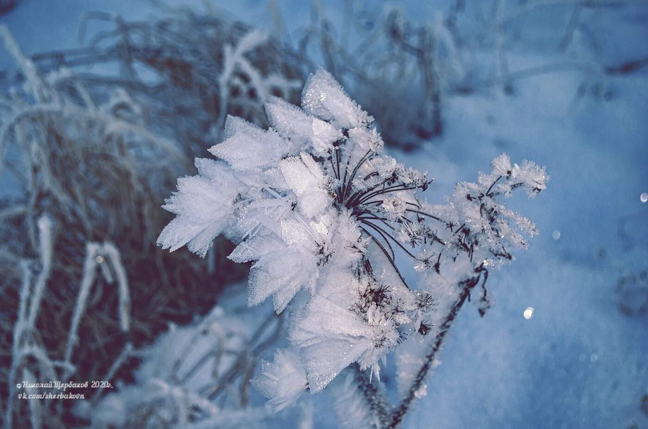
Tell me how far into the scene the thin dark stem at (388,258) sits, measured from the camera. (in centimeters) 13.9 centimeters
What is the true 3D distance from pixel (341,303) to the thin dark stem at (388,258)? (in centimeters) 1.9 centimeters
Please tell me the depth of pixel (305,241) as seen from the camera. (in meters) 0.124 meters
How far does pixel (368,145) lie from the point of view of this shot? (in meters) 0.133 meters
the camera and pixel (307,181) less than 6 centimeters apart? no
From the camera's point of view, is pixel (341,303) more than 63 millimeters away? yes
